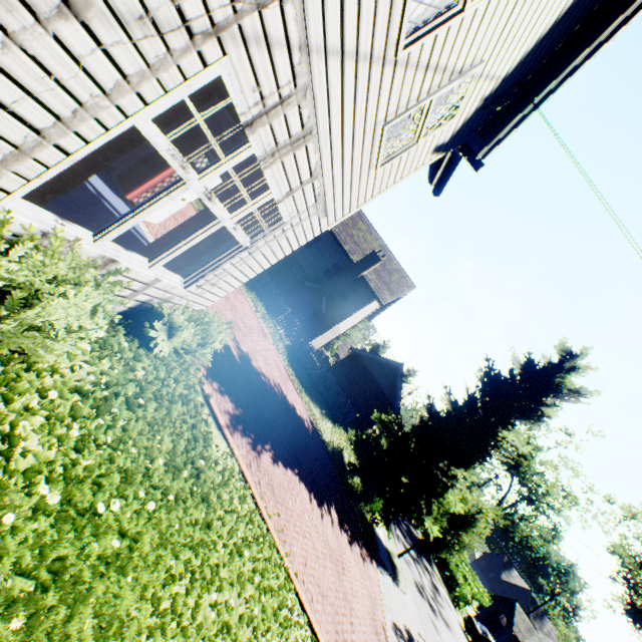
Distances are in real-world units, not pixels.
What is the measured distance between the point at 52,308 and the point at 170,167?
602 cm

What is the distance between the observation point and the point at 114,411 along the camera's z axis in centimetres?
334

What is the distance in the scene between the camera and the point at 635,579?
19.4 meters

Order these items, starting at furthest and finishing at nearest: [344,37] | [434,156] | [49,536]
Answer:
1. [434,156]
2. [344,37]
3. [49,536]

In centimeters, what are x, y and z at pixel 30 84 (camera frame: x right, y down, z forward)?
(-166, -135, 184)

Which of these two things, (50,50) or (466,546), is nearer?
(50,50)

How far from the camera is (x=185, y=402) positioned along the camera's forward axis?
454 centimetres

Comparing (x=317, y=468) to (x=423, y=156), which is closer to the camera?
(x=423, y=156)

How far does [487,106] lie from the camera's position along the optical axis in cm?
549

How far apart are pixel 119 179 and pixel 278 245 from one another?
4.75 metres

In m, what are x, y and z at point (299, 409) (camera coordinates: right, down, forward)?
(-1.00, 4.12, 14.89)

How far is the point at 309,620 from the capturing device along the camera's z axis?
6.21 m

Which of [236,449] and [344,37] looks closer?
[344,37]

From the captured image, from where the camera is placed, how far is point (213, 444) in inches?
211

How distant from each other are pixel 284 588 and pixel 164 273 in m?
5.85

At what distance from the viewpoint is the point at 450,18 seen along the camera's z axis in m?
3.22

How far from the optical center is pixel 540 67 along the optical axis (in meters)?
5.39

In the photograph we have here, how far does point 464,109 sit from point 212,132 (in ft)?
18.8

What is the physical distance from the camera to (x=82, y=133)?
223 cm

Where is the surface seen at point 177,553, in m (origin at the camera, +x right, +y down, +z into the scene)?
(-1.64, 2.65, 3.66)

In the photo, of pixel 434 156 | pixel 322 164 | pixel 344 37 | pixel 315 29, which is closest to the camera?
pixel 315 29

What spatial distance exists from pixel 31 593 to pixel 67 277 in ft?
7.34

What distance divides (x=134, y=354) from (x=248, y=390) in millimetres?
5323
